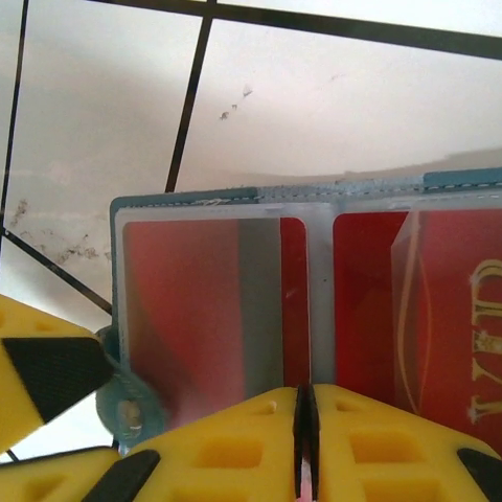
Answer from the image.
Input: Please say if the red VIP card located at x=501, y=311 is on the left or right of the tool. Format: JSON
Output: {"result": "right"}
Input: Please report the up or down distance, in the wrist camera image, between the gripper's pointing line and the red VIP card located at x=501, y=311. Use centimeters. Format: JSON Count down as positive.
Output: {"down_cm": -3.3}
